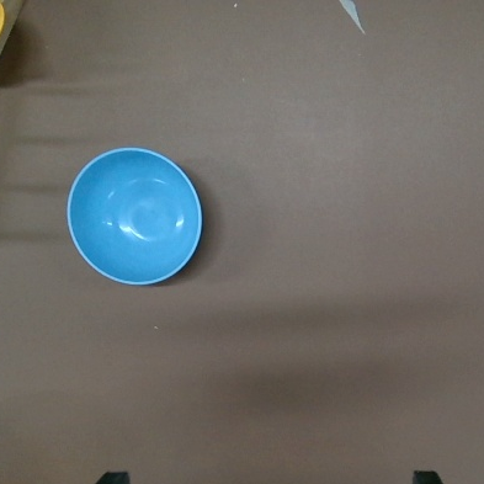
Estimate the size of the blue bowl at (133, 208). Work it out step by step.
Real size: about 13.6 cm
Edge pixels: (134, 148), (134, 283)
Apparent size = 283 - 148 = 135 px
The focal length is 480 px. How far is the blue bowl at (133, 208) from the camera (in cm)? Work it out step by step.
Depth = focal length * real size / apparent size = 480 * 13.6 / 135 = 48.4 cm
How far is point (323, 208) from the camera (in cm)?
52.0
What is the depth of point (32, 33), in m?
0.493
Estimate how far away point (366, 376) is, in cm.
55.3
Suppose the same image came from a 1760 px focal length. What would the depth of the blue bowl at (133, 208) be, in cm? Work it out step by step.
Depth = focal length * real size / apparent size = 1760 * 13.6 / 135 = 177.3 cm
